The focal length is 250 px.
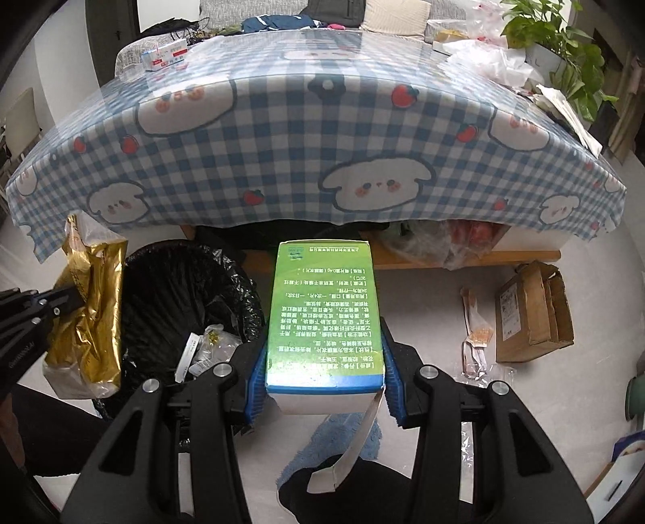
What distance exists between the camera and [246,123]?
0.600ft

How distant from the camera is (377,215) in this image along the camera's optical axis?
29.9cm

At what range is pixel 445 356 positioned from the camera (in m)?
0.494

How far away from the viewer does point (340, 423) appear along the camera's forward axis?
0.400 metres

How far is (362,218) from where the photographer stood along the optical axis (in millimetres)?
301

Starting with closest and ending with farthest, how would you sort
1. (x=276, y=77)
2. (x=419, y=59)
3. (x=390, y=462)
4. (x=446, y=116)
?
(x=276, y=77), (x=446, y=116), (x=419, y=59), (x=390, y=462)

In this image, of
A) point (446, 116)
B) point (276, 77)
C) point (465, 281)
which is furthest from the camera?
point (465, 281)

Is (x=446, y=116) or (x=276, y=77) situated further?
(x=446, y=116)

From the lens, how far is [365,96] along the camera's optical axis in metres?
0.170

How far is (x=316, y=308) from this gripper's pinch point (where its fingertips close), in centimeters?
3.1

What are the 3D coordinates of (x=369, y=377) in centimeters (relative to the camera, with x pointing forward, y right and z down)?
(8.6, 1.5, 4.3)

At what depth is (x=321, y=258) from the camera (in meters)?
0.120

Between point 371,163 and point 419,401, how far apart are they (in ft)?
0.722

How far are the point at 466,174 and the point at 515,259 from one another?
0.346 m

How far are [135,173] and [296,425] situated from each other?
49.2cm

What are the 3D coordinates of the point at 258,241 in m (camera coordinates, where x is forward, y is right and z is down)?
(0.398, -0.116, -0.034)

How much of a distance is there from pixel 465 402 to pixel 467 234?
401 mm

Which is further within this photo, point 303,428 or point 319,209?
point 303,428

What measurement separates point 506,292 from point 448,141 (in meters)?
0.502

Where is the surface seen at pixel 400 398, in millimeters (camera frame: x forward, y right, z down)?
(67, 22, 42)

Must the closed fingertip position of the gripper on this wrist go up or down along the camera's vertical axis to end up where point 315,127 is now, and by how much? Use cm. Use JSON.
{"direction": "up", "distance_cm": 15.5}

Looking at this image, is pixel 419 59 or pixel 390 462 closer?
pixel 419 59

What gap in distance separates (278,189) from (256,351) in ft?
0.665

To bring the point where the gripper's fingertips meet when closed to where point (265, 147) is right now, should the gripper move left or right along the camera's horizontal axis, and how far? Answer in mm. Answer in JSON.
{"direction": "left", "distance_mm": 59}

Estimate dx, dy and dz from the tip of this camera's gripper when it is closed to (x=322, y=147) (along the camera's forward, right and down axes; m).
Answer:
(0.084, -0.007, -0.143)

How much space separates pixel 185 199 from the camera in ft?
0.814

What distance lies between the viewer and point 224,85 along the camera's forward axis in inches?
5.95
